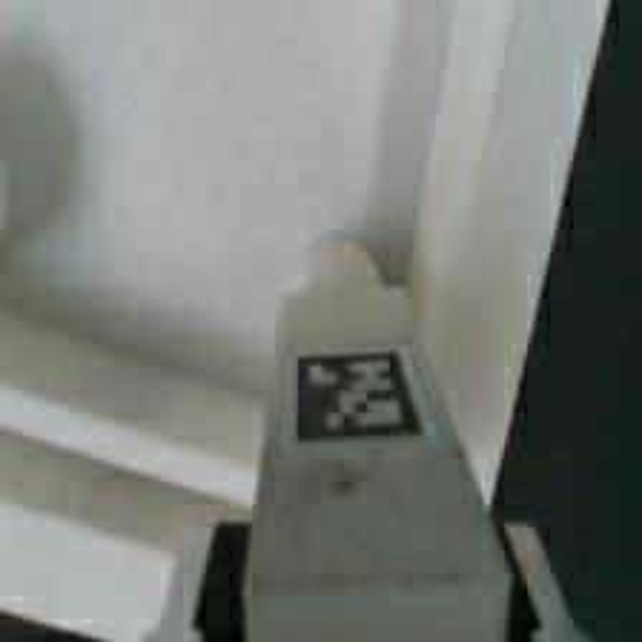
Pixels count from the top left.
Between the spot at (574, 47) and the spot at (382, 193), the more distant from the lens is the spot at (382, 193).
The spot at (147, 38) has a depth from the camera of 11.8cm.
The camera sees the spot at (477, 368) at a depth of 11.3cm.
